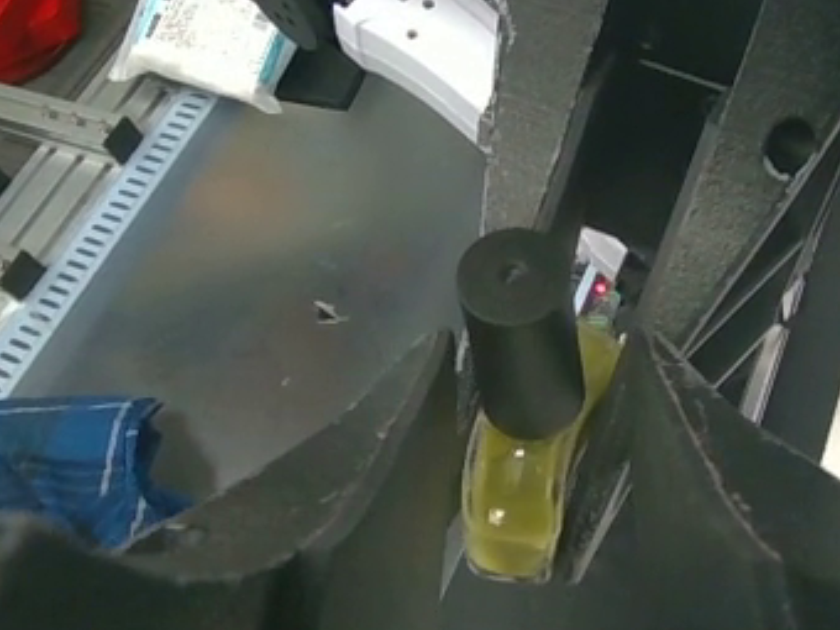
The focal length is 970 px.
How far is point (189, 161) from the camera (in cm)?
72.1
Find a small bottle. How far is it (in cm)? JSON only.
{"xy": [542, 369], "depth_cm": 12.5}
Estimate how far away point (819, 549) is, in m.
0.071
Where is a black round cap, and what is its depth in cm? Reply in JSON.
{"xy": [515, 270], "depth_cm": 12.0}
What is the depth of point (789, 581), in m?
0.061
